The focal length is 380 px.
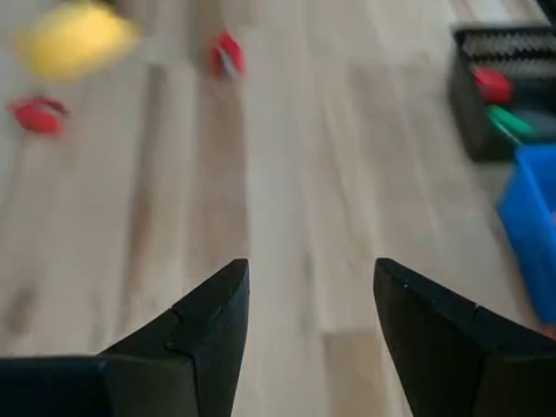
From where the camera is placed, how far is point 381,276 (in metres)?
0.097

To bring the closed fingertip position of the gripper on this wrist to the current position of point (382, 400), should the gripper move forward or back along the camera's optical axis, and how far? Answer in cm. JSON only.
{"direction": "forward", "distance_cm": 11.3}

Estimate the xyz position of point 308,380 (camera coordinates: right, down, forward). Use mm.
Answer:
(19, 105, 227)

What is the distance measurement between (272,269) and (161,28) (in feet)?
0.894

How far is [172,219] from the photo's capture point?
0.906ft

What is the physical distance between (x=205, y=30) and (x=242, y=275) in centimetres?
34.4

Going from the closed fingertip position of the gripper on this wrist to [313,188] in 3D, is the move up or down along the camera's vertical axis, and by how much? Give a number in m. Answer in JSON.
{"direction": "up", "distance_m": 0.035}

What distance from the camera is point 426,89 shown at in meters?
0.339

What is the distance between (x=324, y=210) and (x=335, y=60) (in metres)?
0.160

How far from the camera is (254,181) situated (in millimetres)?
291

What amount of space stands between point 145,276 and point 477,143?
263 millimetres

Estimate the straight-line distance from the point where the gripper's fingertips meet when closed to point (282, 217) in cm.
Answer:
17.0

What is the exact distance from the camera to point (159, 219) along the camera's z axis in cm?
27.6

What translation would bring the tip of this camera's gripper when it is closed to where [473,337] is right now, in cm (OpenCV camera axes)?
(2.1, 0.2, -4.7)

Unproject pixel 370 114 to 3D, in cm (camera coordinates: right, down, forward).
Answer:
(8.0, -8.2, 32.4)

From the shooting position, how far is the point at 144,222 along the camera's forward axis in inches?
10.80

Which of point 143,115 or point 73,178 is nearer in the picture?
point 73,178

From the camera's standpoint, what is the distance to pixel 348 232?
27.2 cm

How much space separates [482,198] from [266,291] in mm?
180

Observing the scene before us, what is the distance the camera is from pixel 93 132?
31.2cm

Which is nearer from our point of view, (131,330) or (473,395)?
(473,395)

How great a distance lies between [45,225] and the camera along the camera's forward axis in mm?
273

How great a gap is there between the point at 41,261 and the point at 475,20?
17.90 inches

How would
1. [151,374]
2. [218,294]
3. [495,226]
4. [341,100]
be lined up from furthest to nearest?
1. [341,100]
2. [495,226]
3. [218,294]
4. [151,374]

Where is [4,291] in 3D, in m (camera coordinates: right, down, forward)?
(-0.184, 0.056, 0.250)

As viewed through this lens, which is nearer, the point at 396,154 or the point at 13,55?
the point at 396,154

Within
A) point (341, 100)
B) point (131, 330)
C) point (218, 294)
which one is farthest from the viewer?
point (341, 100)
